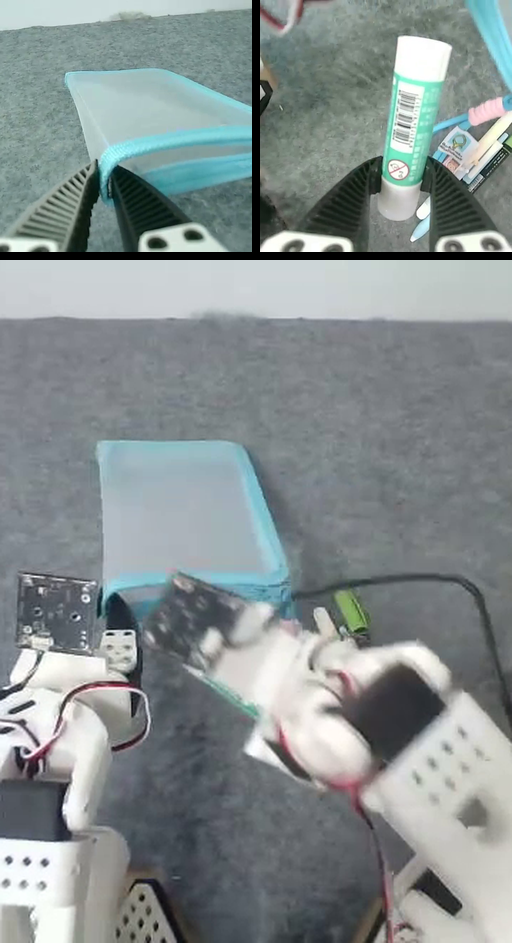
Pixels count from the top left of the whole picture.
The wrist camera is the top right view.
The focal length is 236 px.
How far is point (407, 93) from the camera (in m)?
0.097
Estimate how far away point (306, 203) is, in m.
0.226
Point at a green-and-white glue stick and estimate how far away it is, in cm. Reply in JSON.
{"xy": [413, 115], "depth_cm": 10.1}
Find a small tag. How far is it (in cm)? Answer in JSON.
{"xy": [454, 144], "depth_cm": 23.1}
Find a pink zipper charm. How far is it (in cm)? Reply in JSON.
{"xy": [488, 109], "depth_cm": 21.3}
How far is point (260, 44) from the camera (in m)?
0.206
